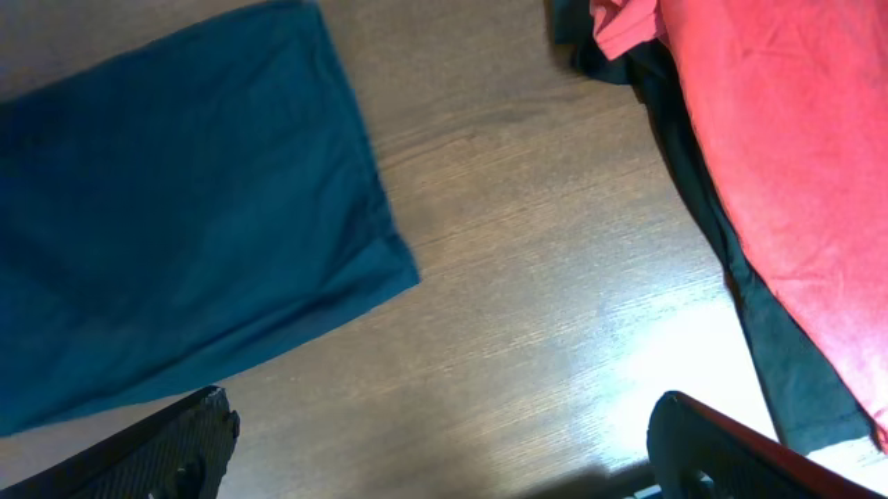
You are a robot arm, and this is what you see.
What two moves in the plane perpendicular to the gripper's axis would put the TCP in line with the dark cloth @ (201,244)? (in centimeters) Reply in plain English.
The alignment correction needed for the dark cloth @ (201,244) in the gripper's frame is 20.4 centimeters left and 8.4 centimeters down.
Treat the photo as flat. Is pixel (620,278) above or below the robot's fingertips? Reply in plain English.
Pixel (620,278) appears above the robot's fingertips in the photo.
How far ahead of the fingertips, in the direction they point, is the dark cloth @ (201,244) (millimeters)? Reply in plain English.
In the gripper's forward direction, the gap from the tips to the dark cloth @ (201,244) measures 273 millimeters.
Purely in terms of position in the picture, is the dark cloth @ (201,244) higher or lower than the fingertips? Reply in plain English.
In the picture, the dark cloth @ (201,244) appears higher than the fingertips.
